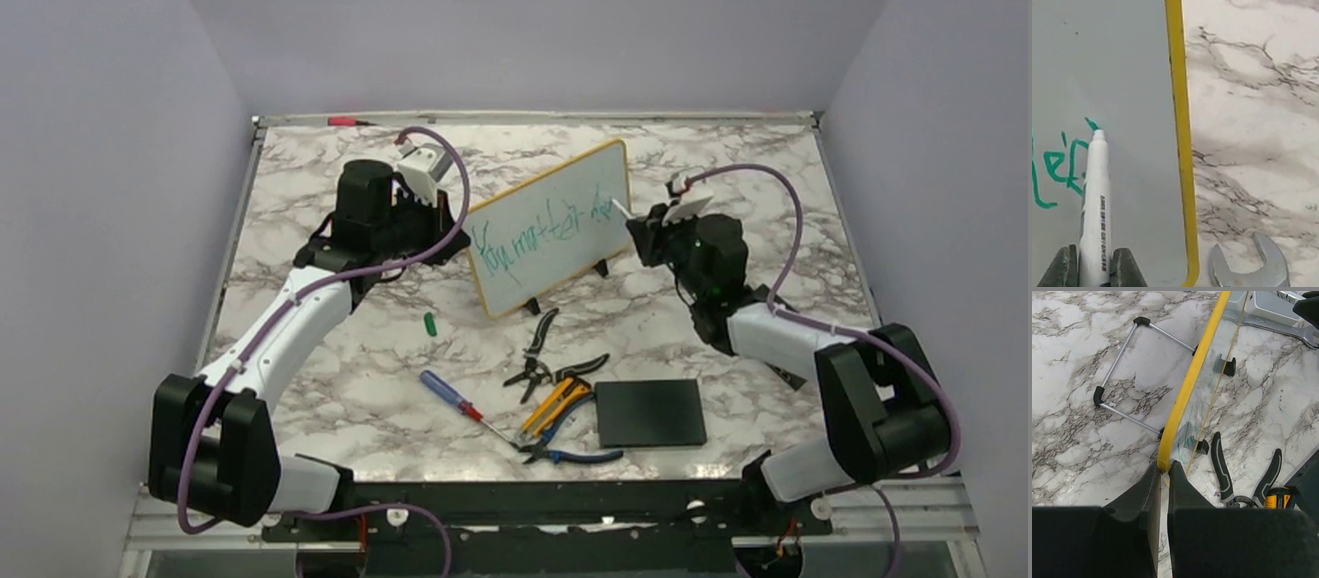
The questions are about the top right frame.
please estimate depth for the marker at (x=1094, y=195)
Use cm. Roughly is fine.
16
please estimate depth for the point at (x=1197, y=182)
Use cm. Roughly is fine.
32
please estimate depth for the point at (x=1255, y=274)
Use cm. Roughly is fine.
27
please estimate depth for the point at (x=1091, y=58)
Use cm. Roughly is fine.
17
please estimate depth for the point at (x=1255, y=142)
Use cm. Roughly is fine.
33
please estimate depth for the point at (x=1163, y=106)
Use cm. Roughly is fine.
19
